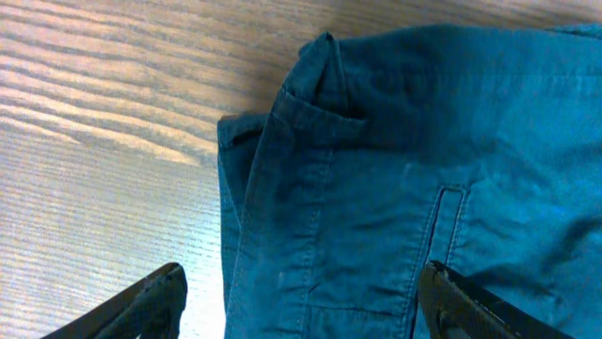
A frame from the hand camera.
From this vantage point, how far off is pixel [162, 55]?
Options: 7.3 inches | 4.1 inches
7.3 inches
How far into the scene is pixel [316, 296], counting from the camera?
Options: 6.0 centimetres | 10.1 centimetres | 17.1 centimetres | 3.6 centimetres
17.1 centimetres
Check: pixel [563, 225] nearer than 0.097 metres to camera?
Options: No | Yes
No
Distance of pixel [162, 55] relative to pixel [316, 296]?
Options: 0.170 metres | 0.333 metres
0.170 metres
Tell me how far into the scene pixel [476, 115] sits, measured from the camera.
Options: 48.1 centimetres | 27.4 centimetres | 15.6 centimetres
15.6 centimetres
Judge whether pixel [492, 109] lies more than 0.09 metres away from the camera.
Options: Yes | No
Yes
